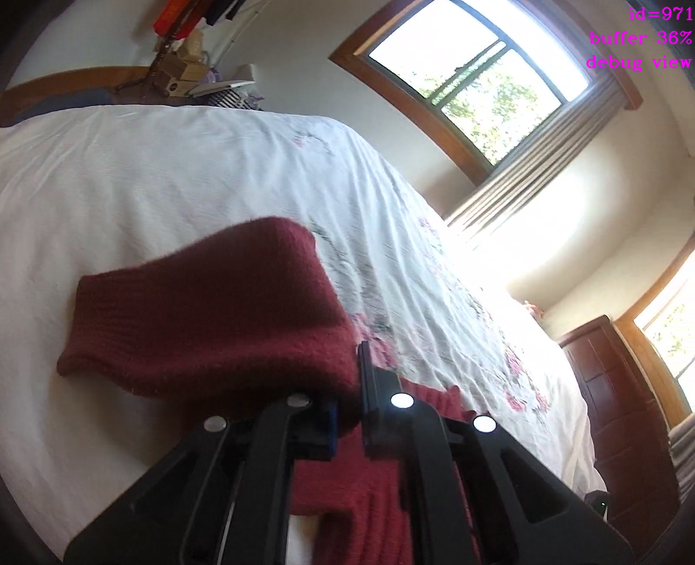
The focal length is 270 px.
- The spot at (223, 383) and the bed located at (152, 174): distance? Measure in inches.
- ~10.7 inches
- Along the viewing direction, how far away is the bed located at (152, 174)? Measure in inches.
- ~8.7 inches
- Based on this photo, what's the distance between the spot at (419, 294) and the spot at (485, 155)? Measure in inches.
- ~63.8 inches
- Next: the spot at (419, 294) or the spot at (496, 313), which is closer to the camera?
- the spot at (419, 294)
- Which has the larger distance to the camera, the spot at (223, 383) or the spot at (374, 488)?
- the spot at (374, 488)
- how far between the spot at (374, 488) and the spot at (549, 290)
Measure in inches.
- ~91.2 inches
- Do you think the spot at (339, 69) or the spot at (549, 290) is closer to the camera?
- the spot at (339, 69)
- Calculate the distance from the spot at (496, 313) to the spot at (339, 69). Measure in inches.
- ~72.1 inches
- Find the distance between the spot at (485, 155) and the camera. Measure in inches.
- ~62.8 inches
